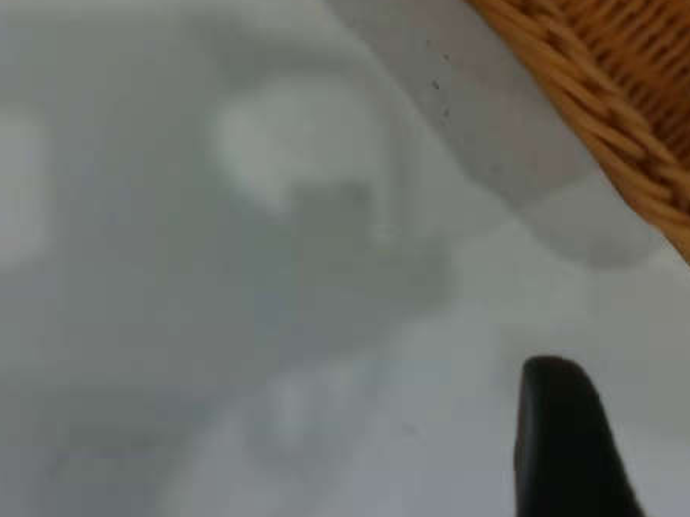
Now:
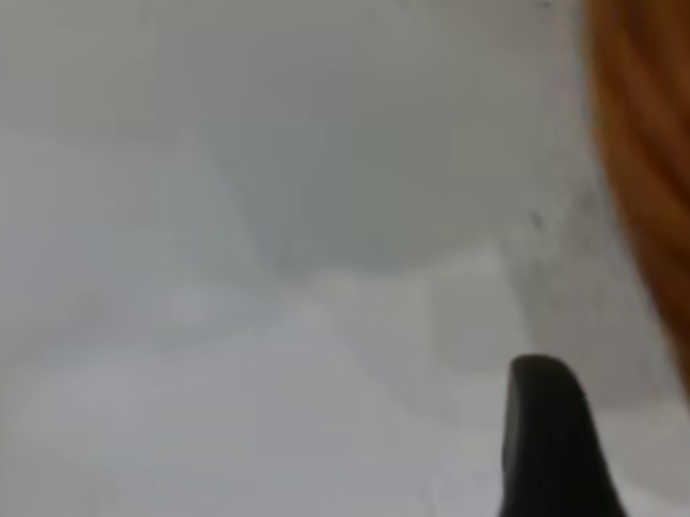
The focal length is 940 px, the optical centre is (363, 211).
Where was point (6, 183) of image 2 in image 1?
[133, 135]
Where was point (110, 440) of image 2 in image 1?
[230, 300]
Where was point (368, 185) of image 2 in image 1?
[339, 89]
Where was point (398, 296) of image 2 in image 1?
[380, 158]
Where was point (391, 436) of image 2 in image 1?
[408, 261]
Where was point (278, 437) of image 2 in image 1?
[335, 277]
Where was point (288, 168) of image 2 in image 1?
[290, 89]
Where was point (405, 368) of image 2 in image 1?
[401, 208]
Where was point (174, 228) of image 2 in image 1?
[234, 142]
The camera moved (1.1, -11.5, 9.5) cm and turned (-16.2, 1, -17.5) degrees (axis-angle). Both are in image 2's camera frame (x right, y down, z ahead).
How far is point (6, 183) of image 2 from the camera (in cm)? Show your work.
Match in image 1: (133, 135)
Lens distortion: small
With the camera's turn undone = (133, 135) rotated by (16.2, -1, 17.5) degrees = (176, -220)
Disparity in y = -220 - 183 = -403 px
Pixels from centre = -220 - 211 = -431 px
Depth = (focal length * move down - pixels from centre * move ahead) / disparity = (940 * (-11.5) - (-431) * 9.5) / (-403) = (-10810 - (-4094.5)) / (-403) = -6715.5 / (-403) = 16.7 cm
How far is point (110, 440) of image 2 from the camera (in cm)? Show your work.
Match in image 1: (230, 300)
Lens distortion: small
With the camera's turn undone = (230, 300) rotated by (16.2, -1, 17.5) degrees = (231, -12)
Disparity in y = -12 - 440 = -452 px
Pixels from centre = -12 - 211 = -223 px
Depth = (focal length * move down - pixels from centre * move ahead) / disparity = (940 * (-11.5) - (-223) * 9.5) / (-452) = (-10810 - (-2118.5)) / (-452) = -8691.5 / (-452) = 19.2 cm
